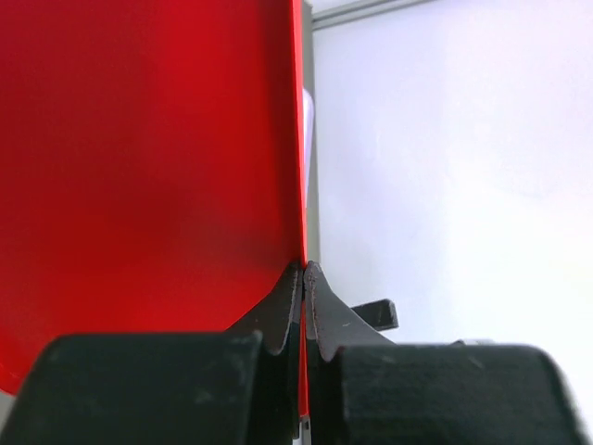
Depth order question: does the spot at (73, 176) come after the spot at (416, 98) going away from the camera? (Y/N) N.
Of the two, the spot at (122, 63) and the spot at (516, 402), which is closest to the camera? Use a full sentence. Between the spot at (122, 63) and the spot at (516, 402), the one more in the foreground is the spot at (516, 402).
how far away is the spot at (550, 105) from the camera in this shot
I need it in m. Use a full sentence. The range from the camera to the spot at (550, 105) is 0.685m.
